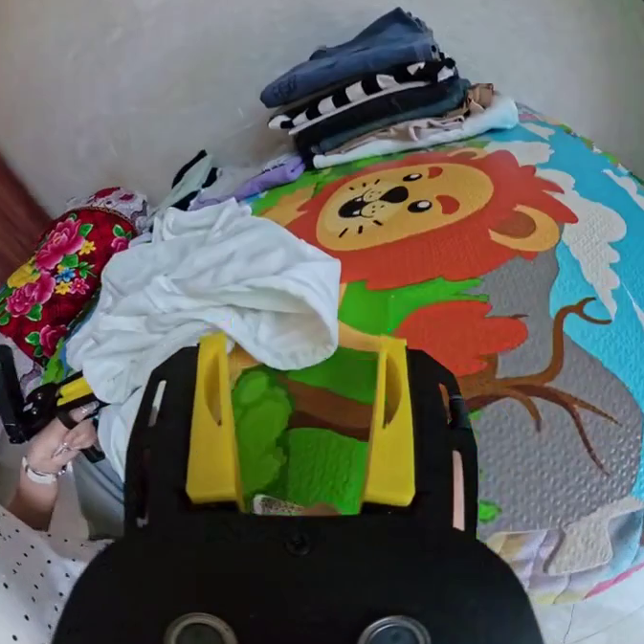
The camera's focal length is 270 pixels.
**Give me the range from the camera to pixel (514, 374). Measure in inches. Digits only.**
6.3

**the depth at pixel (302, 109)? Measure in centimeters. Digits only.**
51.0

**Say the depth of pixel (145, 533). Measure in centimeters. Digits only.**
3.9

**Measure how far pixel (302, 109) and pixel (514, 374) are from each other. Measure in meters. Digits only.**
0.648

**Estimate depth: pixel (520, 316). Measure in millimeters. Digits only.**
184

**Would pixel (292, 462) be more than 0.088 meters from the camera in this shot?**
Yep.

